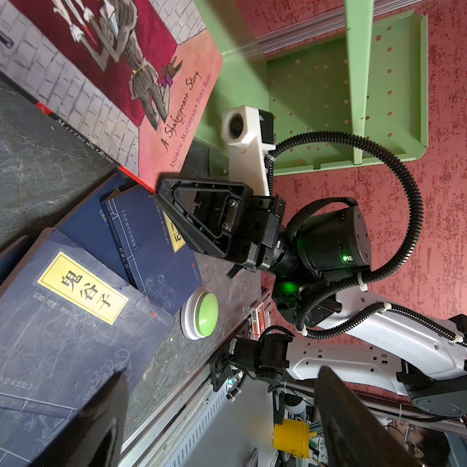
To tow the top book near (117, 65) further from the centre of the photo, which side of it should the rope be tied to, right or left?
left

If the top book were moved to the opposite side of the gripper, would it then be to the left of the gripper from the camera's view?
no

